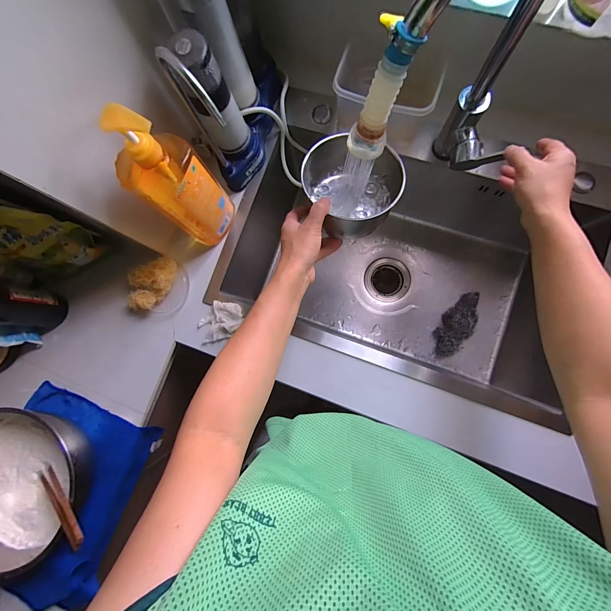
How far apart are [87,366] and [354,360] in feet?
1.61

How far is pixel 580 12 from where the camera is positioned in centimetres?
37.8

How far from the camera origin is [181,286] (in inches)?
21.69

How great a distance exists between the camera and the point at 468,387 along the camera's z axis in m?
0.49

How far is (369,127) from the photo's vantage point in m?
0.33

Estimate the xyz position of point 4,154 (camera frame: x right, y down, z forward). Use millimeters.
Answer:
(-290, -146, 288)

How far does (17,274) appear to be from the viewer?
1.746 feet

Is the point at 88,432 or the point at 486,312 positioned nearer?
the point at 88,432

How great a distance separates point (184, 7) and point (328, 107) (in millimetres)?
279

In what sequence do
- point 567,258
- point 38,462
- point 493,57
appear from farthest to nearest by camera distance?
point 38,462
point 493,57
point 567,258

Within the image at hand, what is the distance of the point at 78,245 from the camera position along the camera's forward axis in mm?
519

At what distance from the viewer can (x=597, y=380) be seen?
0.27 m

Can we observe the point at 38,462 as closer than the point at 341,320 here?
Yes

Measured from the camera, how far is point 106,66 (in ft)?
1.15

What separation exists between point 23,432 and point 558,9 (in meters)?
1.05

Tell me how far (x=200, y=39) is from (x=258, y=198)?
269 millimetres

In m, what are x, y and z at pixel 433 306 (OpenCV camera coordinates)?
(0.307, 0.001, 0.720)

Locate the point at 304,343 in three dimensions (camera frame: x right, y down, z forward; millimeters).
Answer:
(-1, 66, 513)

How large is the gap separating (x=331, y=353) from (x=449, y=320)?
0.32m

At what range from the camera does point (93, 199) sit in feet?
1.28

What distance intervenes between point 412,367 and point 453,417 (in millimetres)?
103

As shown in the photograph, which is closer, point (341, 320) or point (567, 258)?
point (567, 258)

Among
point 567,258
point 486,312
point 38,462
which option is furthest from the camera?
point 486,312
